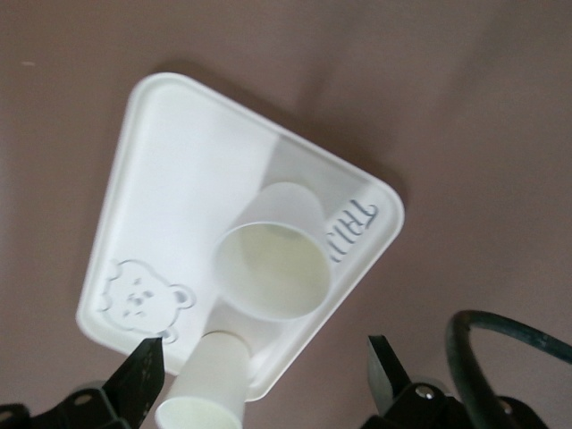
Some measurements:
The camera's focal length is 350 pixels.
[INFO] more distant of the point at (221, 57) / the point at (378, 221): the point at (378, 221)
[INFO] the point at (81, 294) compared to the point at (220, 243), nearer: the point at (220, 243)
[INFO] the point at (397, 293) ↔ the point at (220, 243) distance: 18.3cm
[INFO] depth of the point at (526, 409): 9.4cm
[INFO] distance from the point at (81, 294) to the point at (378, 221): 31.6cm
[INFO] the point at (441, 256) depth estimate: 28.9cm
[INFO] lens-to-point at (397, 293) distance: 31.4cm
